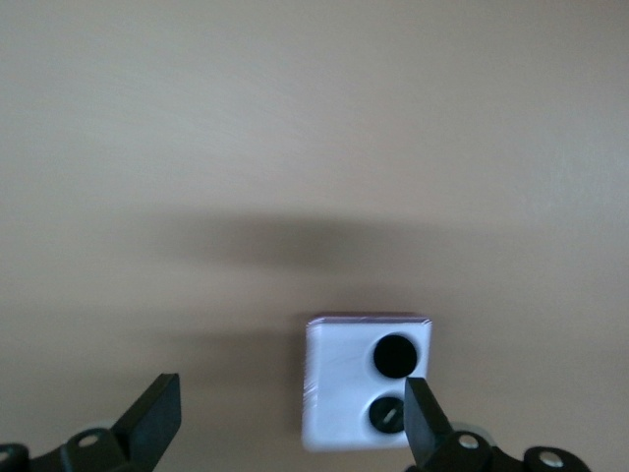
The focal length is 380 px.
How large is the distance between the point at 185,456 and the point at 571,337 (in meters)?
0.282

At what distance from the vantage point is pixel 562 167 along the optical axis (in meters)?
0.250

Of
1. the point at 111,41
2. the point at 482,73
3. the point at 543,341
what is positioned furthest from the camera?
the point at 543,341

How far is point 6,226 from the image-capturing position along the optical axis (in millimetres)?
213

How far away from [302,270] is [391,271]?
5.8 cm

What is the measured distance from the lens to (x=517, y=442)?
0.923 feet

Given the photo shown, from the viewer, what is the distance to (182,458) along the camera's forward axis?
0.250 metres

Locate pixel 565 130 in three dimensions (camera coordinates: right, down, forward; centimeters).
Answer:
(16.2, -7.2, 24.6)

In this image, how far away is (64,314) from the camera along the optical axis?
225mm

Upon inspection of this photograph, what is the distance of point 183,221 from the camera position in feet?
0.738

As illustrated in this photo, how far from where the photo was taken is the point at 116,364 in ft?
0.768

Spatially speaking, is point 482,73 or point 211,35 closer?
point 211,35

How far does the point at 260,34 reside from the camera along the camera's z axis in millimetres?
213

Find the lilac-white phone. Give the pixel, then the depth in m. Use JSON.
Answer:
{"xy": [367, 379], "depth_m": 0.228}

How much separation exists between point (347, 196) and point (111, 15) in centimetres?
16.2

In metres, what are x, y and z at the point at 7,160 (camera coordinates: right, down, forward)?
(-0.170, -0.044, 0.207)

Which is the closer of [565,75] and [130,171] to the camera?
[130,171]

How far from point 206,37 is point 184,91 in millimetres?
32
